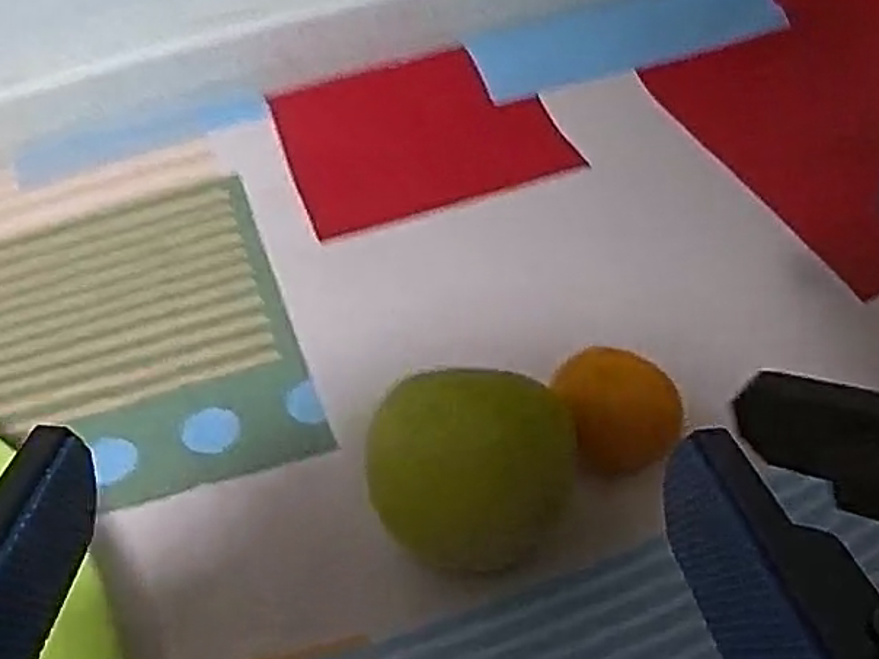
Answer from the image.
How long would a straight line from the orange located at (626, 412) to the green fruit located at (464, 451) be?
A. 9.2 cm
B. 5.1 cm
B.

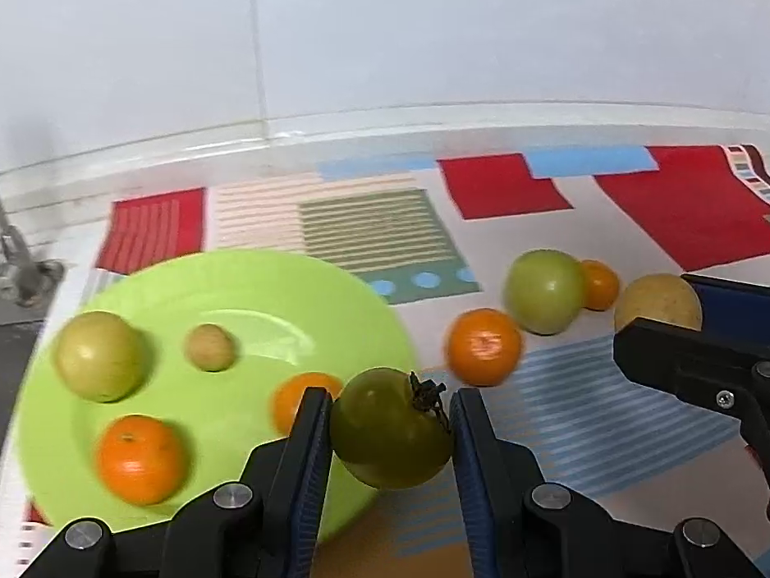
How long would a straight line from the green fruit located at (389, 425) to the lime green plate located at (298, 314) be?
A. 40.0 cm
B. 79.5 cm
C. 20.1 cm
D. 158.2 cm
C.

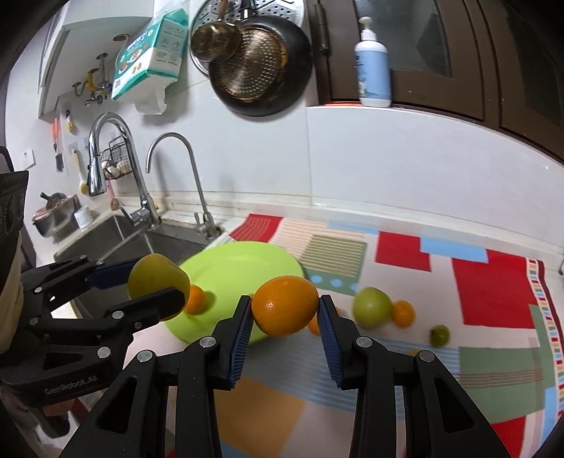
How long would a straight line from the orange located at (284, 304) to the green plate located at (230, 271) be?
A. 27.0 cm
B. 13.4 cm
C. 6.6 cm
A.

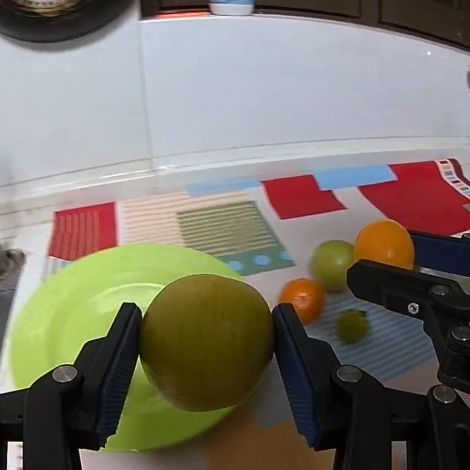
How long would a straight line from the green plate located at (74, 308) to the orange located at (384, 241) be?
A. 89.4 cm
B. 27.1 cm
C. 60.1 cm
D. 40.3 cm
B.

